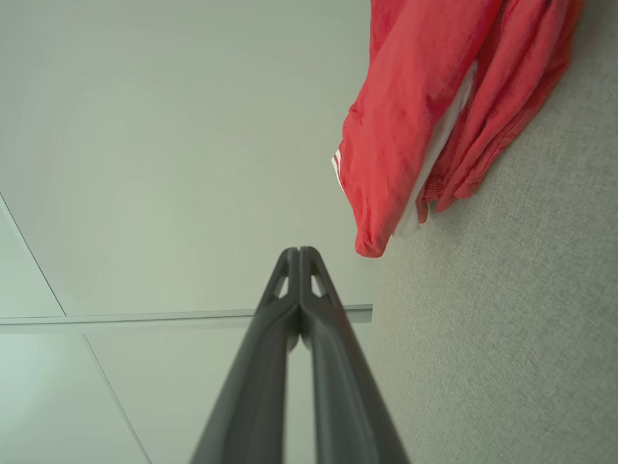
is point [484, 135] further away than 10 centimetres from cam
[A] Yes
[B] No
[A]
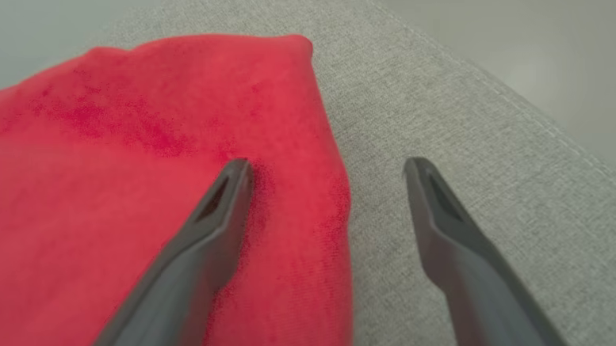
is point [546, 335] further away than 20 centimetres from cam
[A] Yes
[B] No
[B]
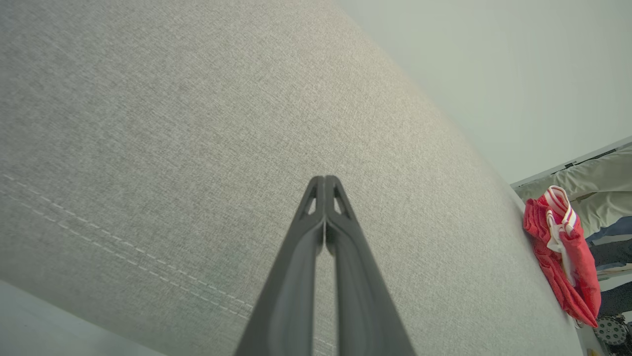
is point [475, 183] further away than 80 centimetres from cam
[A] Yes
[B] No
[B]
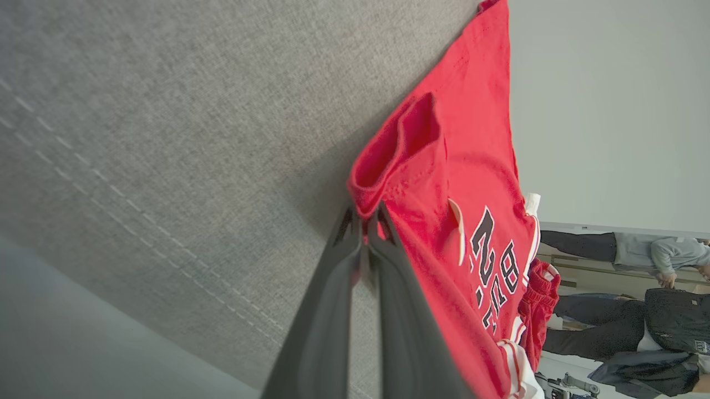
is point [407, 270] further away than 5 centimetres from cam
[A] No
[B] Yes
[B]
